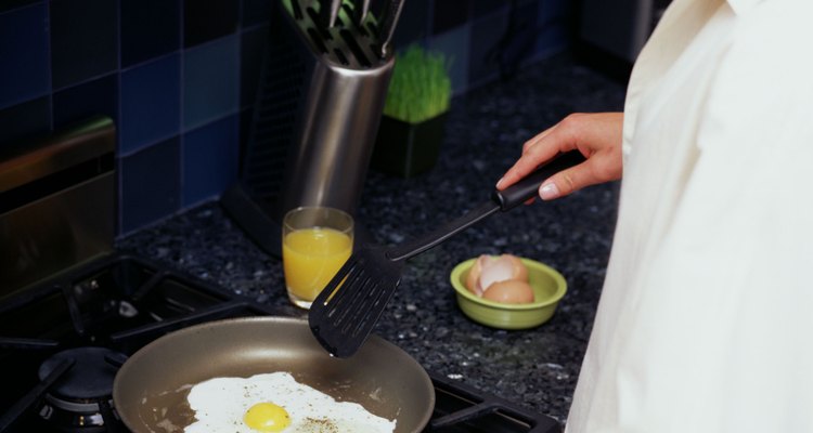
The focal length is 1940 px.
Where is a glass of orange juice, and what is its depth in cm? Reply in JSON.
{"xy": [313, 249], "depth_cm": 198.2}
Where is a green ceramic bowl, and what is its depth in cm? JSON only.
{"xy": [512, 313], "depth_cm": 196.2}
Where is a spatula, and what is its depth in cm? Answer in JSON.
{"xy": [386, 265], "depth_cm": 180.8}
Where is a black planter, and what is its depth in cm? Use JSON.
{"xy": [408, 146], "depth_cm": 227.1}
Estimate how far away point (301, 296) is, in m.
1.98
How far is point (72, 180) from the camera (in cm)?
196.9
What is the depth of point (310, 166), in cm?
201.3
